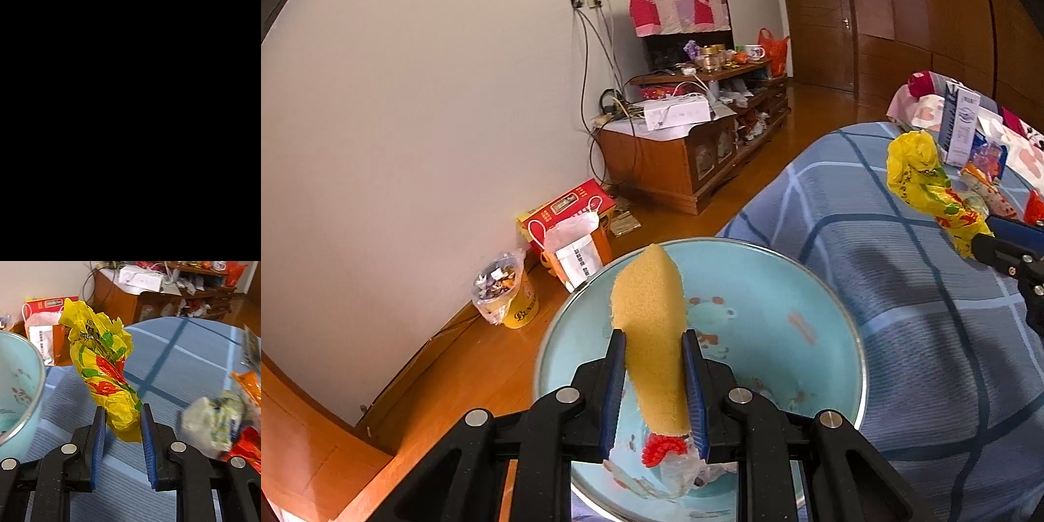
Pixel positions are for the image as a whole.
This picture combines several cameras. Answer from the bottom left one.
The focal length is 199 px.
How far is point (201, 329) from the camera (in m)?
0.363
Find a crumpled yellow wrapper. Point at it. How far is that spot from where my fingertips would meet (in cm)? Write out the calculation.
Where the fingertips would meet: at (121, 416), depth: about 12.9 cm
Crumpled yellow wrapper: at (107, 372), depth: about 13.4 cm
Forward = object depth - fingertip depth = 13.4 - 12.9 = 0.5 cm
Right of the fingertips: about -1.0 cm
Down from the fingertips: about -3.0 cm
Distance = sqrt(forward^2 + right^2 + down^2) = sqrt(0.5^2 + (-1.0)^2 + (-3.0)^2) = 3.2 cm
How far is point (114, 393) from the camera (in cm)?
12.5
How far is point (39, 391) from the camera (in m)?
0.214
